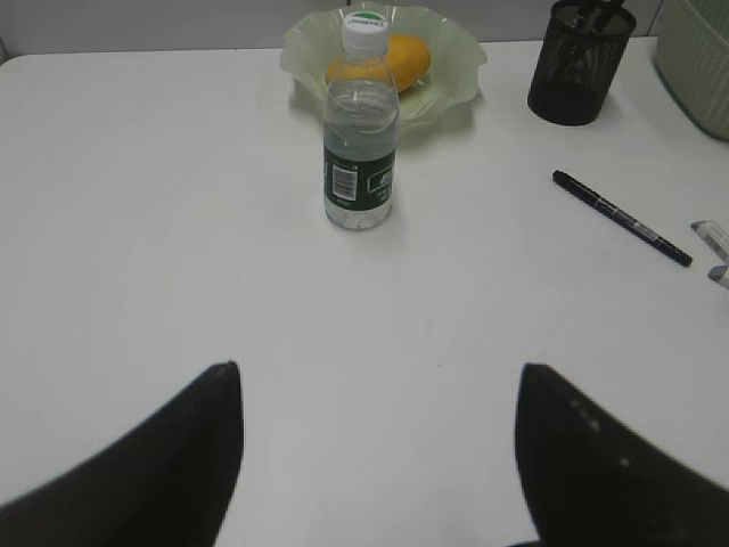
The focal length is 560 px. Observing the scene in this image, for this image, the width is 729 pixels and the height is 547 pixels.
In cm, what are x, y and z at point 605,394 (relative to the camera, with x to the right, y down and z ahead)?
(15.9, 9.3, 37.2)

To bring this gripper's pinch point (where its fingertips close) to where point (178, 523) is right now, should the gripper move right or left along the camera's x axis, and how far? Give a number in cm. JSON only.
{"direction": "left", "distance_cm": 3.1}

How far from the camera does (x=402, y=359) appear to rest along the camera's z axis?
0.384 m

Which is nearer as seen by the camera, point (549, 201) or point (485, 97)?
point (549, 201)

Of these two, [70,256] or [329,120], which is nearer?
[329,120]

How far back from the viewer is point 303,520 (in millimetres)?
313

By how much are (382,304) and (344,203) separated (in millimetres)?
86

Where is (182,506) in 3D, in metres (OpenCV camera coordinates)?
(-0.029, 0.039, 0.088)

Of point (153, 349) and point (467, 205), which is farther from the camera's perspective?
point (467, 205)

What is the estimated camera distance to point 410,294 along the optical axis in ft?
1.388

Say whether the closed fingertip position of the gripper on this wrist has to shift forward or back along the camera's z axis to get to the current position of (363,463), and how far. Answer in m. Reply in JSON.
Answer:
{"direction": "forward", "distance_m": 0.215}

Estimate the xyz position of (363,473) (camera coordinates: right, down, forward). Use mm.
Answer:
(-1, 129, 331)

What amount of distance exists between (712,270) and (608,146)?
0.559ft

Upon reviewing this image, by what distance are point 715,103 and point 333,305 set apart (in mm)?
444

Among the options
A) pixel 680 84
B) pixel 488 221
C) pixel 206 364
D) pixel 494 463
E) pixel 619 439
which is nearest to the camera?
pixel 619 439

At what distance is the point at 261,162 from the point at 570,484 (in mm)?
469

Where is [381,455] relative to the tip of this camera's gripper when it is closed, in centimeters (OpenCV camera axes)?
(0.7, 8.6, 21.9)

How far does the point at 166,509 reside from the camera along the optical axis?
82 mm

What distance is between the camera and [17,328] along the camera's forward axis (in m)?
0.391

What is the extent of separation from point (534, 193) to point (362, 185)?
0.179 m

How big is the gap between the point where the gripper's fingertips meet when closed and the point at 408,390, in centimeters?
25.6

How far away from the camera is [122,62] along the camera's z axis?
2.095 feet

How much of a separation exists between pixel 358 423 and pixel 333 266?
0.133 m

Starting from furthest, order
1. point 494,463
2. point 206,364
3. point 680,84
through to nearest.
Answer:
point 680,84 → point 206,364 → point 494,463

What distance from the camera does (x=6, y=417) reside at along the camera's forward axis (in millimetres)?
347

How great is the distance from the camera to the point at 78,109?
0.571 meters

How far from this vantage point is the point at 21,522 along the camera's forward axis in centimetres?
6.5
